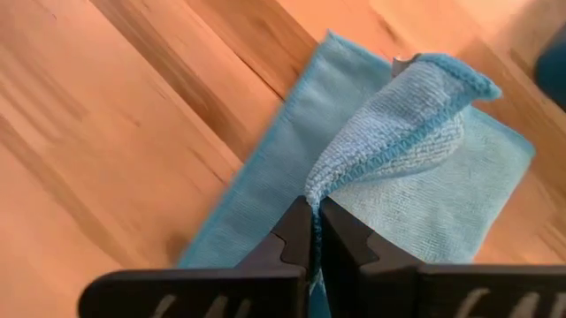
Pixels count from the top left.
| depth to point [156, 219] | 176 mm |
| depth of point [429, 238] | 177 mm |
| closer one (point [137, 77], point [330, 299]) | Point [330, 299] |
| Distance (point [137, 77], point [156, 219]) | 91 mm |
| more distant: point [327, 101] or point [446, 97] | Point [327, 101] |
| point [327, 101] distance from point [446, 97] | 73 mm |
| point [484, 268] observed depth | 35 mm |
| straight-line distance point [429, 238] to point [330, 299] | 121 mm |
